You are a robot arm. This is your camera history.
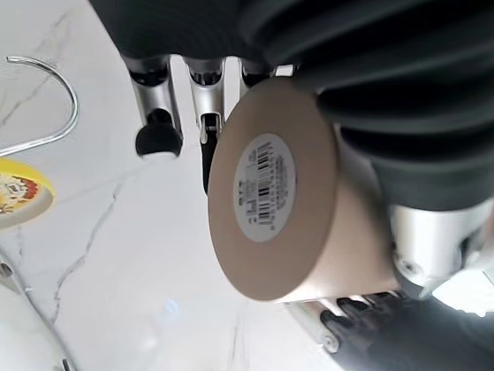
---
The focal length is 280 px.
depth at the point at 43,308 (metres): 0.570
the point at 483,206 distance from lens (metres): 0.067
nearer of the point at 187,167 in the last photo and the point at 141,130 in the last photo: point at 141,130 in the last photo
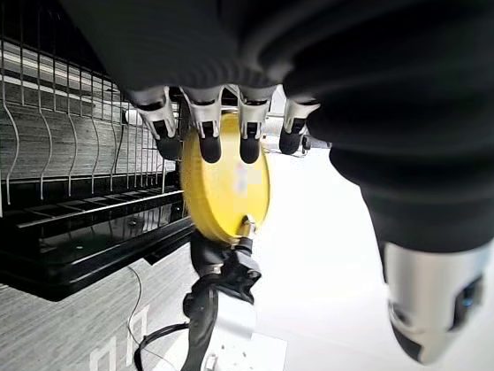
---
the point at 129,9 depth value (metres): 0.063
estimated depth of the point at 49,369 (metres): 0.945
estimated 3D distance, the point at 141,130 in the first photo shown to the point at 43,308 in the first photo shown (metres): 0.653
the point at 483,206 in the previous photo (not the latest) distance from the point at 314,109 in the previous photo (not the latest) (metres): 0.050
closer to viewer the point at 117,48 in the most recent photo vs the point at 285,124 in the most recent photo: point at 117,48 in the most recent photo
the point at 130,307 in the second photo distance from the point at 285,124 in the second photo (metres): 1.460
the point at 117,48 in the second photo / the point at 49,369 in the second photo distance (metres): 1.289
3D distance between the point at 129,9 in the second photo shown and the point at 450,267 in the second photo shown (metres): 0.110
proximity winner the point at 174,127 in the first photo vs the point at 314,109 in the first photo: point at 314,109 in the first photo
